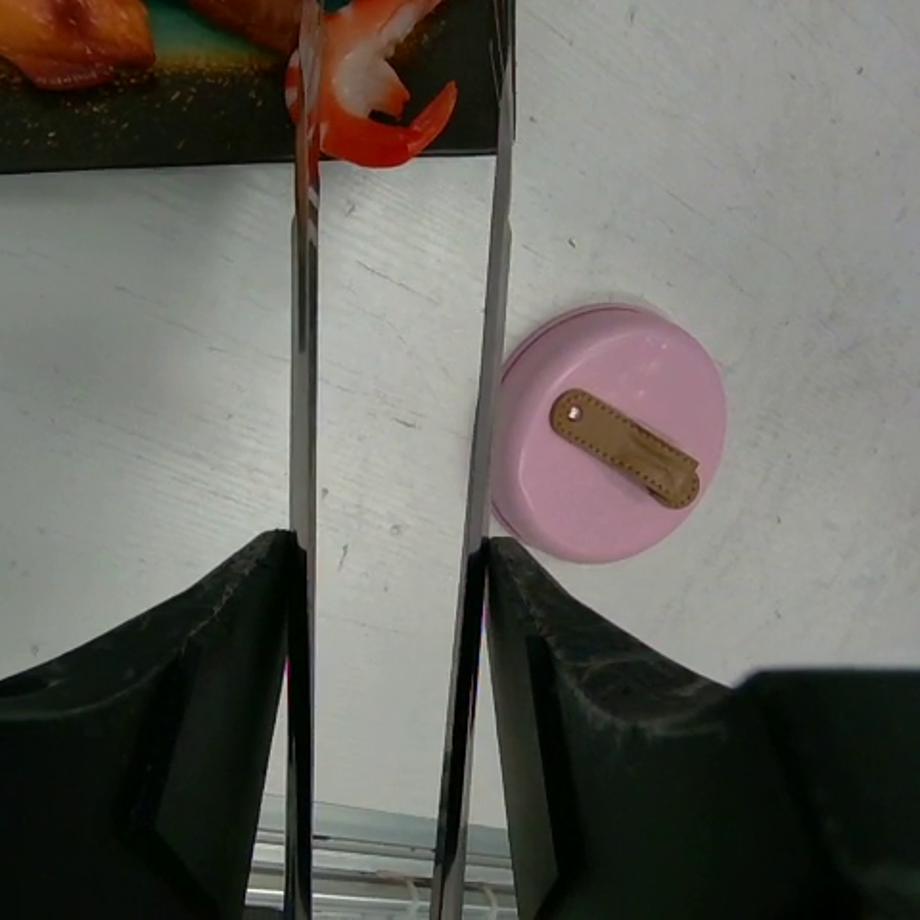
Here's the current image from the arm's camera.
Relative to the hand, does the shrimp at pixel [363, 33] fall on the left or right?

Left!

How far ahead of the fingertips, in the direction they point, is the shrimp at pixel [363, 33]?

15.0 centimeters more.

